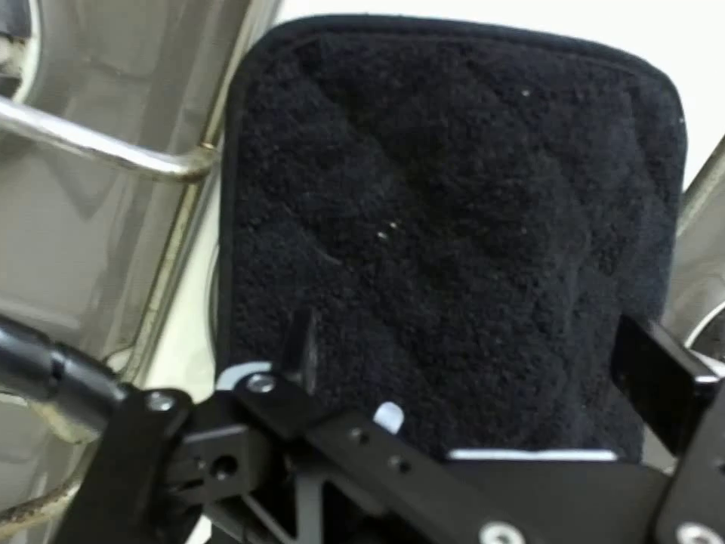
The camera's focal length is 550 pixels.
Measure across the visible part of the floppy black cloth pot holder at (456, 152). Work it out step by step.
Physical size ≈ 14.9 cm
Opposite edges: (221, 214), (669, 263)
Apparent size = √((669 - 221)² + (263 - 214)²) = 451 px
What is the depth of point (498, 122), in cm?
15.5
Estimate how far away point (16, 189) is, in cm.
18.9
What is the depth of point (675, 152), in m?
0.177
